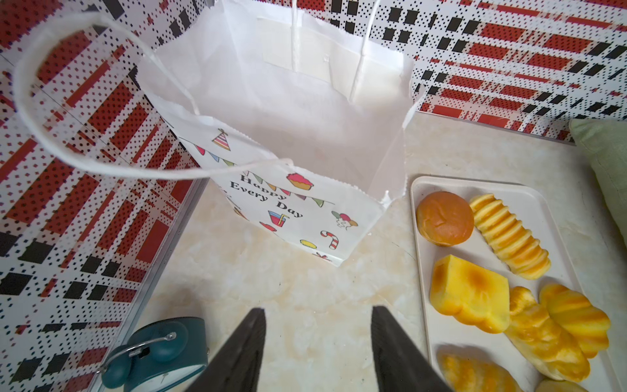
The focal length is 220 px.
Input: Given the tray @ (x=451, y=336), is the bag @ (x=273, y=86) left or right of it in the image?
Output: Left.
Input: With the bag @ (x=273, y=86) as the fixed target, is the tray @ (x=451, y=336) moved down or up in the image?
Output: Up.
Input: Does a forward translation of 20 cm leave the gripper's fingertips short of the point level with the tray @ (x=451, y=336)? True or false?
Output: False.
